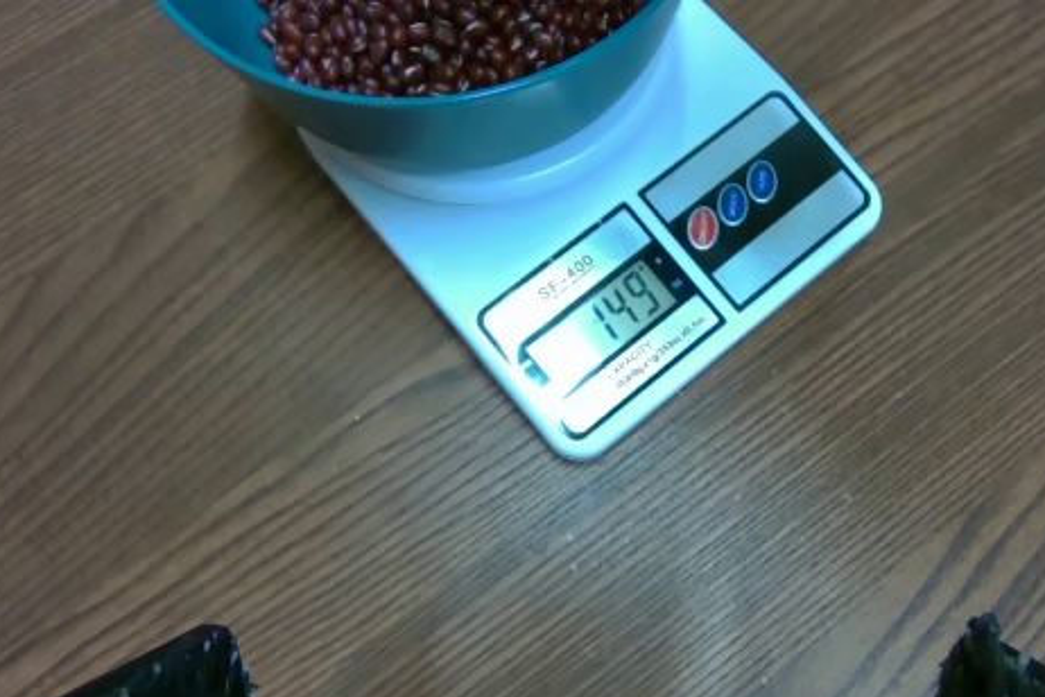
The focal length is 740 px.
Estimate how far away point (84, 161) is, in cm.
28.8
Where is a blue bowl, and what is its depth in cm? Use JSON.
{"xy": [428, 134], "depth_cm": 19.6}
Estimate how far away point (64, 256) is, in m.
0.278
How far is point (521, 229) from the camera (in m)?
0.257
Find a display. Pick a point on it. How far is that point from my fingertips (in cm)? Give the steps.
Where the fingertips would meet: at (597, 670), depth ≈ 9.5 cm
Display: at (629, 302), depth ≈ 25.5 cm
Forward = object depth − fingertip depth = 25.5 − 9.5 = 16.0 cm
Right of the fingertips ≈ 1.0 cm
Down from the fingertips ≈ -7.1 cm
Distance = √(forward² + right² + down²) = √(16.0² + 1.0² + (-7.1)²) = 17.5 cm
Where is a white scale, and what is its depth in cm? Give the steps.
Location: (605, 256)
Opposite edges: (439, 306), (750, 48)
Size in pixels = √((750 − 439)² + (306 − 48)²) = 404 px
Physical size ≈ 15.1 cm
Depth = focal length × physical size ÷ size in pixels = 740 × 15.1 ÷ 404 = 27.7 cm
